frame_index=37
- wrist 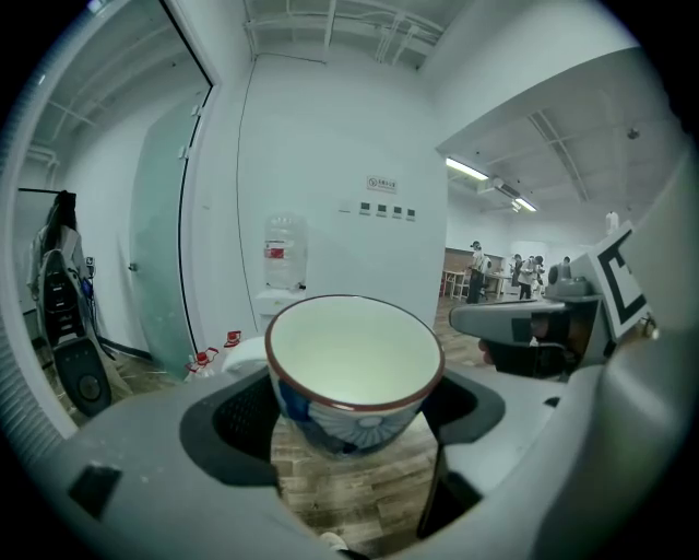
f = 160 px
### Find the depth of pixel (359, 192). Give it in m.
~1.180 metres

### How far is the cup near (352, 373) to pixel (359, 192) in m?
~1.327 metres

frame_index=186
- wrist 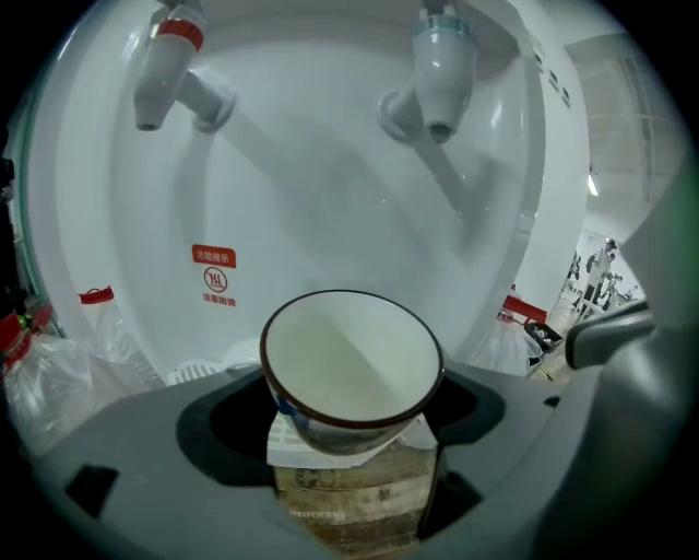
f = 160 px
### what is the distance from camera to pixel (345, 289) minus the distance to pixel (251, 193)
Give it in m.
~0.042 metres

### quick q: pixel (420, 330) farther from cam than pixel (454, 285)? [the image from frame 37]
no

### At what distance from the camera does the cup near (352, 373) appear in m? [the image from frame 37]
~0.072 metres

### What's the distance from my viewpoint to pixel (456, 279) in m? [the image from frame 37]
~4.291 metres

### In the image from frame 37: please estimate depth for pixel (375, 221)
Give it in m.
~1.248 metres

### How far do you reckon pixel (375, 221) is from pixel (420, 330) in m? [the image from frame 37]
~1.266 metres

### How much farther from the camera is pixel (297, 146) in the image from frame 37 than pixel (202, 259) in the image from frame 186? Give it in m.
0.919 metres

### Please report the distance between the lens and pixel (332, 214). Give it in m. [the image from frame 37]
~1.164 metres

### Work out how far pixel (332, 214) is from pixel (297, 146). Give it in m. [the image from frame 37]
~0.601 metres

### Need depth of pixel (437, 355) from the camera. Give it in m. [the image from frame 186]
~0.088 metres

